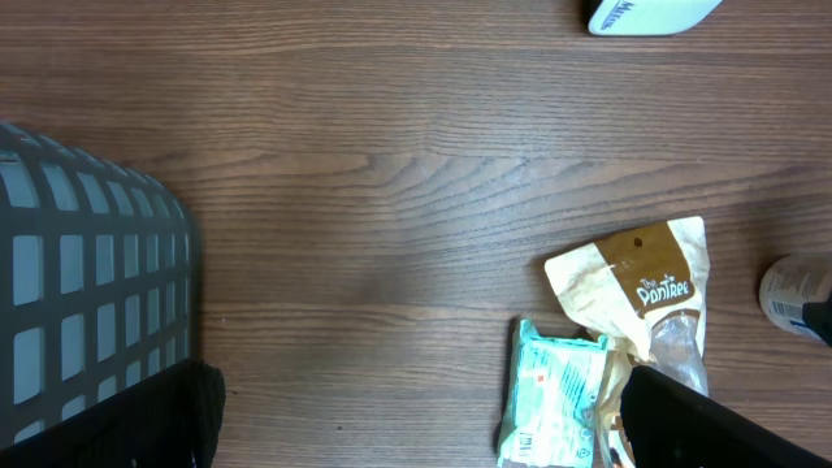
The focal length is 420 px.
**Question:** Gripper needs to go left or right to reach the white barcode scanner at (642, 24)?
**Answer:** right

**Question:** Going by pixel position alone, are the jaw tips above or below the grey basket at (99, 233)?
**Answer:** Below

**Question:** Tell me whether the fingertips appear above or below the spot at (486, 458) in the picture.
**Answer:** Above

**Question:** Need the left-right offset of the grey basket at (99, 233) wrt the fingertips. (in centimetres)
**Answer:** 15.0 left

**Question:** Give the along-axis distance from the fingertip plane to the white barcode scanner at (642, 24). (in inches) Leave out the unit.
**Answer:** 11.6

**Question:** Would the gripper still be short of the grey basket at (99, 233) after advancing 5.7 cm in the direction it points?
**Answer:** Yep

